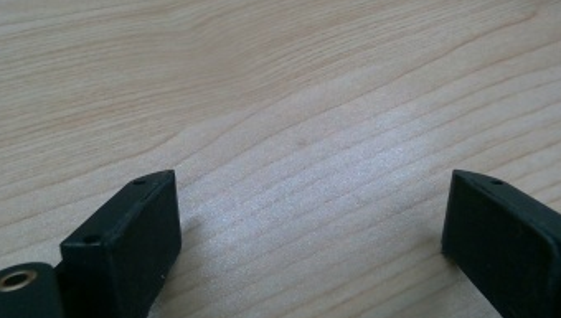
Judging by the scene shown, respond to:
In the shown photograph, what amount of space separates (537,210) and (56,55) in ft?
0.53

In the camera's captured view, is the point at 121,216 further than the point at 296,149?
No

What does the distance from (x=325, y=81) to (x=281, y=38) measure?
0.03m

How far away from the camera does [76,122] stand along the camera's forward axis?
0.12 meters

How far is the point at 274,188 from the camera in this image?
4.41 inches

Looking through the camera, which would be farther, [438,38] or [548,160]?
[438,38]

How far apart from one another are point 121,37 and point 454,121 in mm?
132

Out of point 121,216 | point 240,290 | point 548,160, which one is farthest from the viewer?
point 548,160

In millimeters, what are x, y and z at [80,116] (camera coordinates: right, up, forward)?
(-71, 15, 126)

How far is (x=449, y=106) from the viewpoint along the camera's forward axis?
0.13 metres

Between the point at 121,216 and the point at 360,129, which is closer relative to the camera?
the point at 121,216

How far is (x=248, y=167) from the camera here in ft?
0.38

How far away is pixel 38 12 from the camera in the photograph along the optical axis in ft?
0.50

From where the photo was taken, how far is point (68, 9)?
15.5 cm

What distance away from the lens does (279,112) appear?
0.13m

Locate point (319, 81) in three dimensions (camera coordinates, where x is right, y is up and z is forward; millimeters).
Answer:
(14, 29, 135)

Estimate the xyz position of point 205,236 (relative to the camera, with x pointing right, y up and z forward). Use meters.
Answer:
(-0.022, -0.023, 0.104)

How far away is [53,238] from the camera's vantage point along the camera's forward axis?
0.338ft

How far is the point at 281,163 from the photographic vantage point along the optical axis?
0.382 ft

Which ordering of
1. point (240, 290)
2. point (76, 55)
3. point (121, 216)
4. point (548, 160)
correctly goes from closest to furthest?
1. point (121, 216)
2. point (240, 290)
3. point (548, 160)
4. point (76, 55)

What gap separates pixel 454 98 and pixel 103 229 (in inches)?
4.81

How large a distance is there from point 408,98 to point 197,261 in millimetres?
92

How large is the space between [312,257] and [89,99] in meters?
0.10
